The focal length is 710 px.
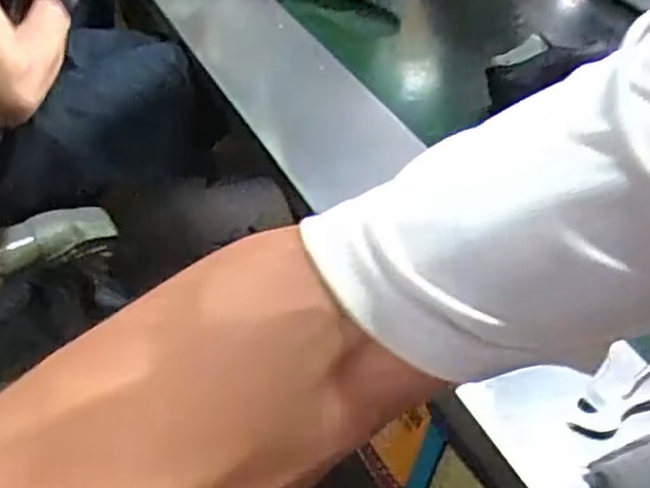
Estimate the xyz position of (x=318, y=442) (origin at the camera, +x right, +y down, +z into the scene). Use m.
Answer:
(-0.002, 0.063, 0.228)

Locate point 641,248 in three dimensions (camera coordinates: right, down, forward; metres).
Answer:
(0.097, 0.001, 0.220)

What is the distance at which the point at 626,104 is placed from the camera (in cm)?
22.5

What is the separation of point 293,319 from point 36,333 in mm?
1117

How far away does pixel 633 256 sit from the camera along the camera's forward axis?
221 mm

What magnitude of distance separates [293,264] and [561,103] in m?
0.104

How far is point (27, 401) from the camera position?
0.208 metres

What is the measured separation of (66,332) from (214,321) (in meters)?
1.109

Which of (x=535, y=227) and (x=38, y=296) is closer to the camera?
(x=535, y=227)

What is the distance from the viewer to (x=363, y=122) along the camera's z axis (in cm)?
102.6

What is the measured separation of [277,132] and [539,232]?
2.698 feet

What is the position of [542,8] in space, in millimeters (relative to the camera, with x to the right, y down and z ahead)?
(619, -670, 2015)

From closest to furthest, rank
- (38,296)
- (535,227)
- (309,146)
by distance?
(535,227) < (309,146) < (38,296)

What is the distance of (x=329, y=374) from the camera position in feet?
0.744

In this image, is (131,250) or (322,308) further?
(131,250)

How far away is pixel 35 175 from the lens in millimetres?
1069

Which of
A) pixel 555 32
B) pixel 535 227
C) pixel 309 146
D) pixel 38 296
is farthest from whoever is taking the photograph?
pixel 555 32

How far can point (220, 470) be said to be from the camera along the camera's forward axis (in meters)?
0.209

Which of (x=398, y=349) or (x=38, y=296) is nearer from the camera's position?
(x=398, y=349)

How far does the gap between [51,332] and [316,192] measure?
54.1 cm

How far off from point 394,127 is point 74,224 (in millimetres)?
533

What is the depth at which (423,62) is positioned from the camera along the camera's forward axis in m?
1.878

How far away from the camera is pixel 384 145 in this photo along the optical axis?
40.91 inches
